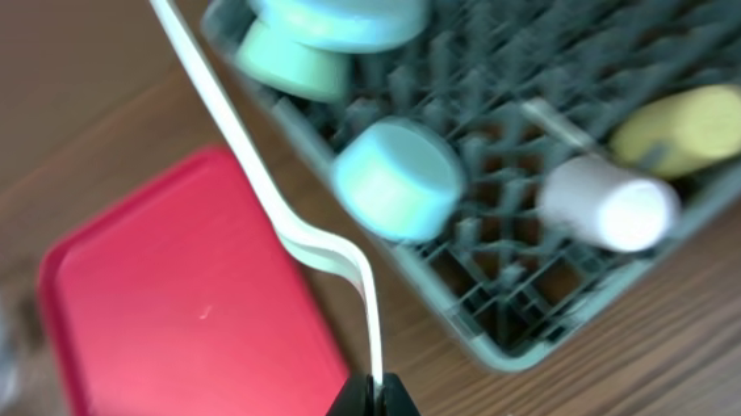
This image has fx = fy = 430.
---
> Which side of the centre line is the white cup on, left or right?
right
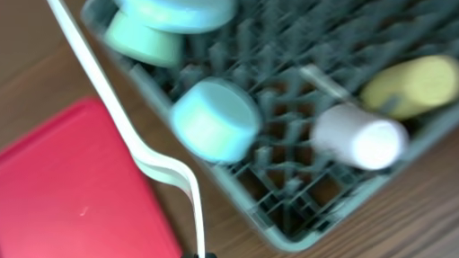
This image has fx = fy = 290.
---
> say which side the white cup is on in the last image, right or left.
right
